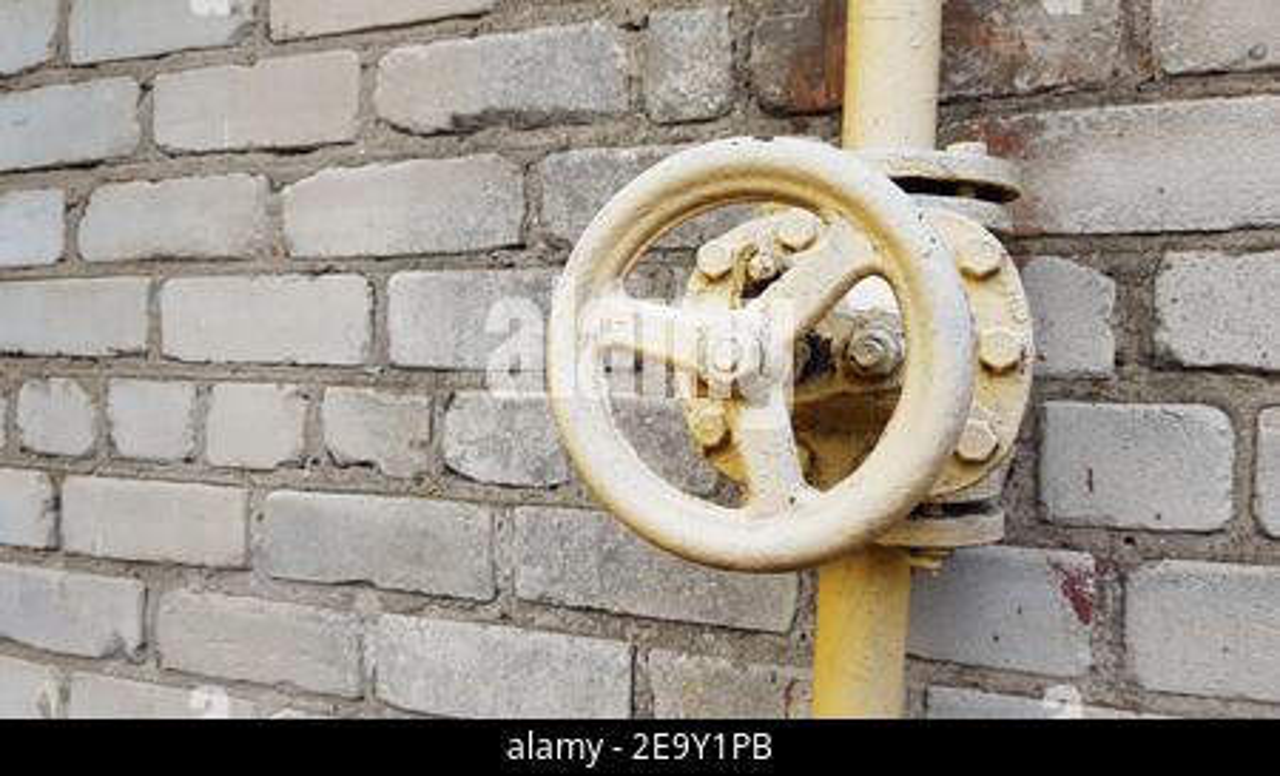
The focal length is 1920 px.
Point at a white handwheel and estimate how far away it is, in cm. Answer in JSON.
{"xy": [746, 351], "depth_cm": 113.5}
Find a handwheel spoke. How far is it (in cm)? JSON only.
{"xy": [820, 279], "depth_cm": 113.9}
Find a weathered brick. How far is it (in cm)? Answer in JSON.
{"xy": [638, 575], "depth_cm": 152.8}
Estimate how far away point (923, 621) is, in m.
1.42
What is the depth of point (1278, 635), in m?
1.30
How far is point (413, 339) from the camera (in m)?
1.62
